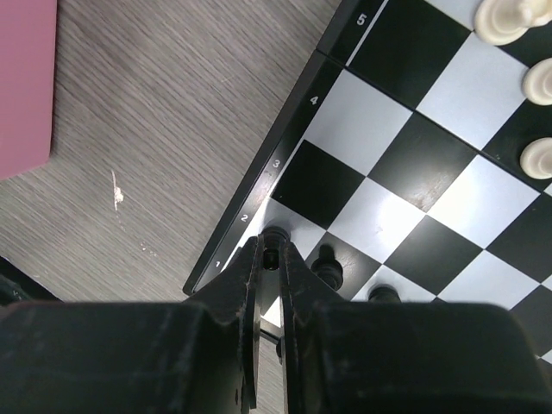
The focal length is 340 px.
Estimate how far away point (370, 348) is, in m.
0.031
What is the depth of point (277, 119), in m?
0.144
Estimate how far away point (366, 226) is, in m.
0.154
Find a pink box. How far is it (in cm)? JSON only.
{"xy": [28, 21], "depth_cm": 14.0}
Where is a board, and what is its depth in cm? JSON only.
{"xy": [385, 164], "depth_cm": 14.2}
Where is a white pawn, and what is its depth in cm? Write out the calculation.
Position in the image: (536, 161)
Edge pixels: (536, 141), (536, 178)
Apparent span = 178 - 141 = 37 px
Physical span: about 1.4 cm
Distance = focal length * physical span / apparent span = 340 * 1.4 / 37 = 12.9 cm
